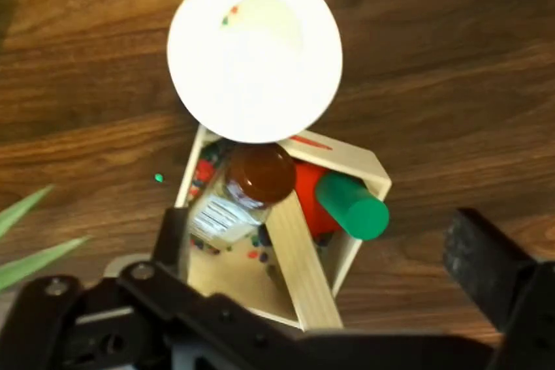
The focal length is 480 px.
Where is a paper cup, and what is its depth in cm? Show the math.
Pixel: (253, 35)
Endpoints: (173, 83), (335, 24)
Size in the image = sqrt((335 - 173)^2 + (83 - 24)^2) = 172 px
Real size: about 8.6 cm
Depth = focal length * real size / size in the image = 480 * 8.6 / 172 = 24.0 cm
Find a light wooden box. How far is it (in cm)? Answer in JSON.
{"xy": [224, 273], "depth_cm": 37.8}
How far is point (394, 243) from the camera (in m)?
0.40
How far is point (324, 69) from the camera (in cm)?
24.2
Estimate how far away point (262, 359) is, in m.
0.08
